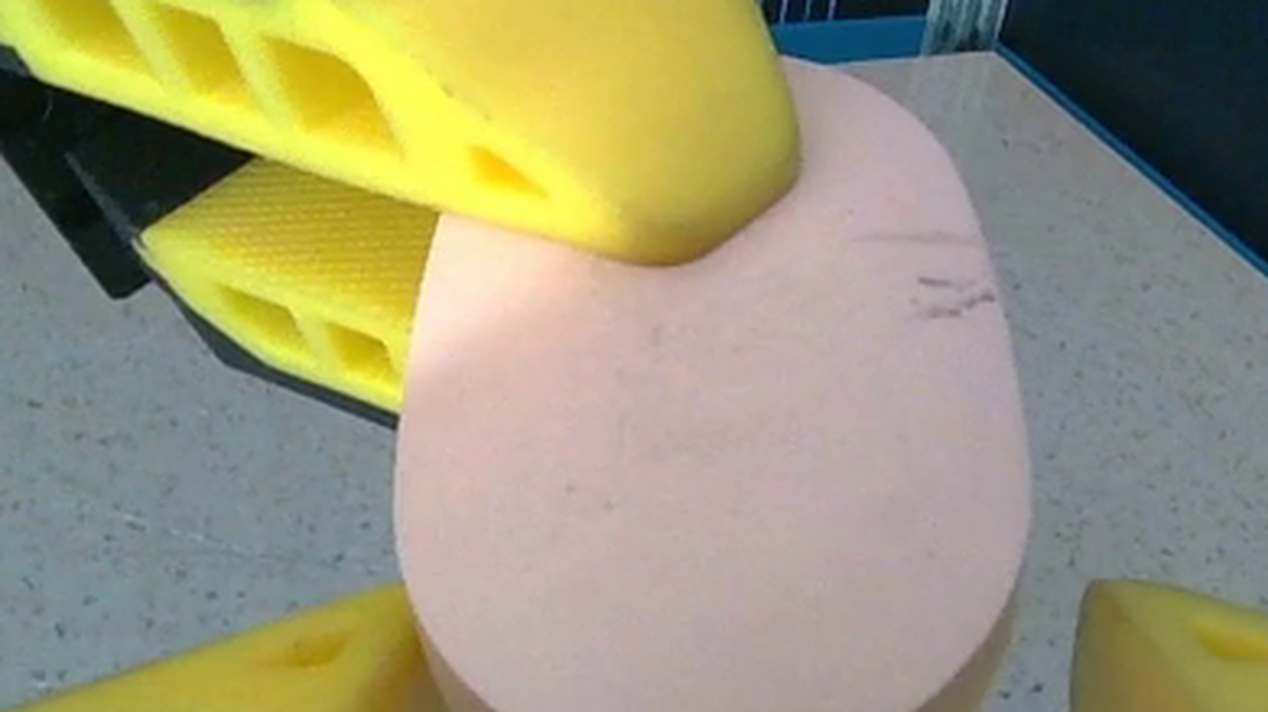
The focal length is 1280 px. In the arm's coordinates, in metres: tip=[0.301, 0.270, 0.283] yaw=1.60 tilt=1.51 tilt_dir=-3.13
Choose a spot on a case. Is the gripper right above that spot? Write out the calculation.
Case: pixel (716, 492)
Where the gripper would land: (768, 648)
Gap right in the image ≈ -0.006 m
Gap up in the image ≈ -0.008 m (as if seen from straight overhead; perspective puts the point's pixel above the landing spot)
Image right, in the arm's axes = (cos(yaw), sin(yaw)) = (cos(1.60), sin(1.60)) = (-0.029, 1.000)
Image up, in the arm's axes = (-sin(yaw), cos(yaw)) = (-1.000, -0.029)
Move = gap right × image right + gap up × image up = -0.006 × (-0.029, 1.000) + (-0.008) × (-1.000, -0.029) = (0.008, -0.006) m
Goal = tip + move = (0.301, 0.270) + (0.008, -0.006) = (0.309, 0.264) m
Distance to move = √(0.008² + (-0.006)²) = 0.010 m
Lined up (within 0.02 m)? 0.010 < 0.02, so yes
